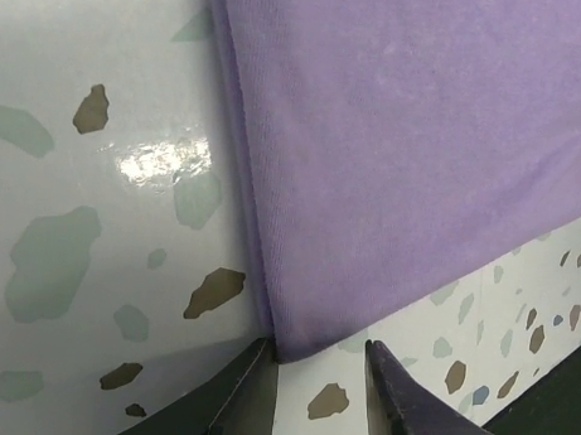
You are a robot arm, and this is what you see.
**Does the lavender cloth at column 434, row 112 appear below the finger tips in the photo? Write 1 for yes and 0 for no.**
0

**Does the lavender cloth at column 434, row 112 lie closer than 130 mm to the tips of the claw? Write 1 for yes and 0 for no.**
1

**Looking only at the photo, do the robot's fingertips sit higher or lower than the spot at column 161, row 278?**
lower

